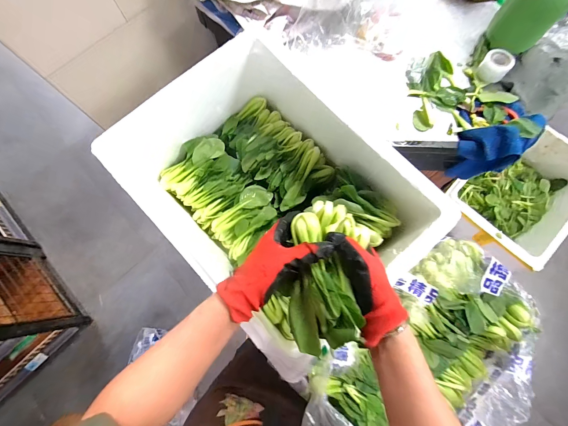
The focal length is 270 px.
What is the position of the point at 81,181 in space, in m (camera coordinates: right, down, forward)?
(-1.137, -0.178, 1.524)

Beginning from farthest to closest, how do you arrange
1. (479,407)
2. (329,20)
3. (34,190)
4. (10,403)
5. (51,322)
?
(34,190) → (10,403) → (51,322) → (329,20) → (479,407)

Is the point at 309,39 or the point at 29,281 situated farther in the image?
the point at 29,281

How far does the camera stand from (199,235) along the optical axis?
0.676m

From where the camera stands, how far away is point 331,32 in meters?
0.757

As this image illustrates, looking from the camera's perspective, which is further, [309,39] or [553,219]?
[553,219]

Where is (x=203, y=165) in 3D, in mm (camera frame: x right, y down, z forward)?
(-201, -117, 678)

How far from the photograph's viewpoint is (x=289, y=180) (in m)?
0.704

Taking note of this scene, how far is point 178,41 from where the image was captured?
0.922m

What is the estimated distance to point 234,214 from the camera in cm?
67.9

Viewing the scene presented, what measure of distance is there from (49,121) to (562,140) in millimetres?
2653

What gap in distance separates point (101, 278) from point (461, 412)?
5.131 feet

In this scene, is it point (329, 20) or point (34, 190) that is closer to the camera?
point (329, 20)

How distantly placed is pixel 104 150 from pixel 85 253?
114.8 centimetres

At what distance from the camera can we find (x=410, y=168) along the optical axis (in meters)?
0.558

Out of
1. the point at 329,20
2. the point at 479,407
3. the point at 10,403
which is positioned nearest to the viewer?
the point at 479,407

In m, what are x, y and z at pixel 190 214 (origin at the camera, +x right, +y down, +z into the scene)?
(-0.247, 0.004, 0.715)

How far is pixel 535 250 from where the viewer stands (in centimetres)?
115.8

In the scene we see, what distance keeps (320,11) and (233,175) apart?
50.1cm

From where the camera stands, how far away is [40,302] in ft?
3.955

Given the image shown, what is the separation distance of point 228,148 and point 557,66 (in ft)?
3.066

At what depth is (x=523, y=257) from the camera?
1.086 meters

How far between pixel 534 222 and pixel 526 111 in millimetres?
841
